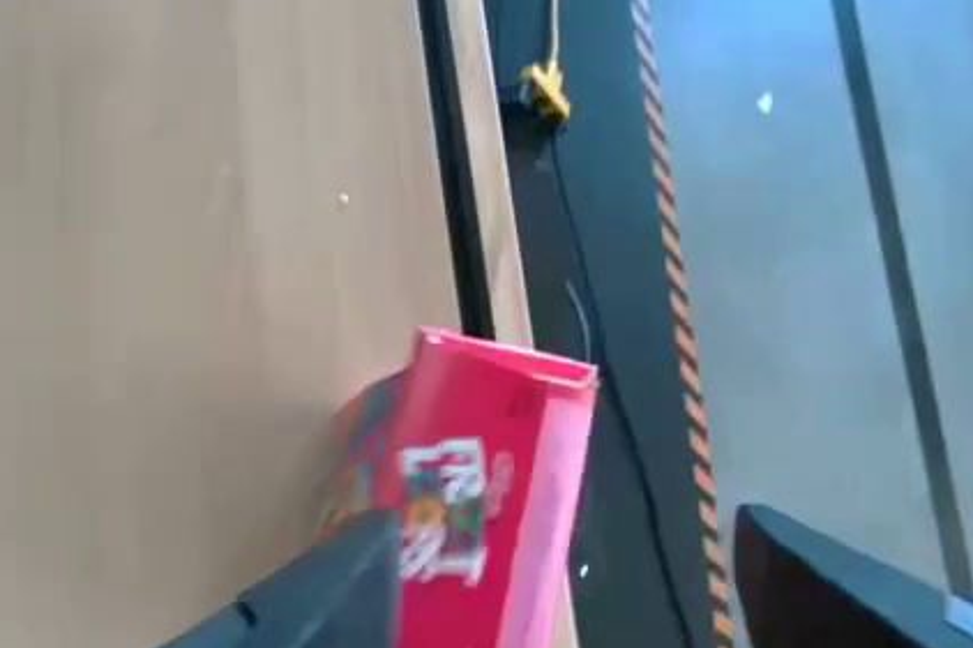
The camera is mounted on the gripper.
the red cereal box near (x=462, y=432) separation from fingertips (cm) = 5.0
